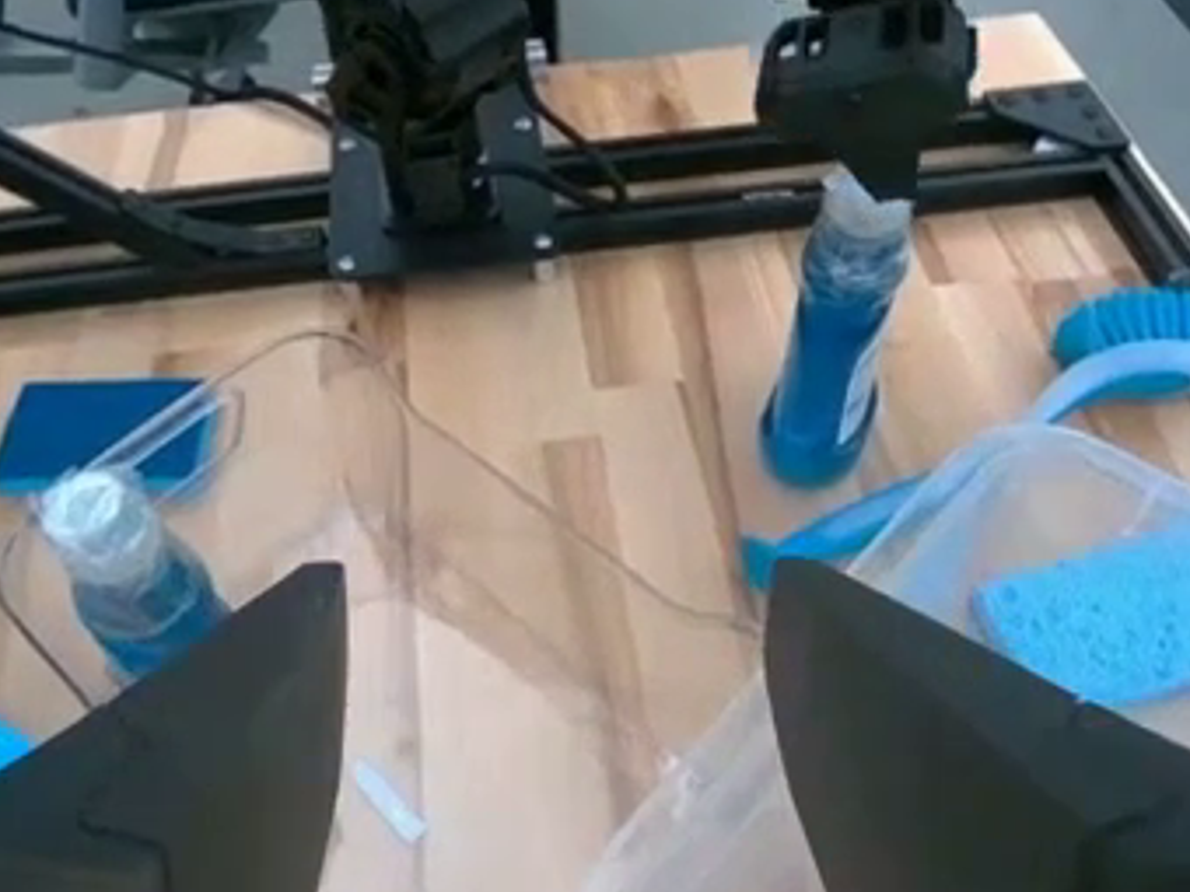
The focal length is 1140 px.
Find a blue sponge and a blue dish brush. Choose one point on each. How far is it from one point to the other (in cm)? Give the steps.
Blue sponge: at (1135, 620), depth ~ 44.9 cm
Blue dish brush: at (1135, 316), depth ~ 52.9 cm
Difference across the image ~ 13.7 cm
Depth difference = 52.9 - 44.9 = 8.0 cm
Total distance = sqrt(difference across the image**2 + depth difference**2) = sqrt(13.7**2 + 8.0**2) = 15.9 cm
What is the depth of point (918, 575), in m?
0.34
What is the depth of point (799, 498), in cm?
51.8
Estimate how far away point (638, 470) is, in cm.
53.8
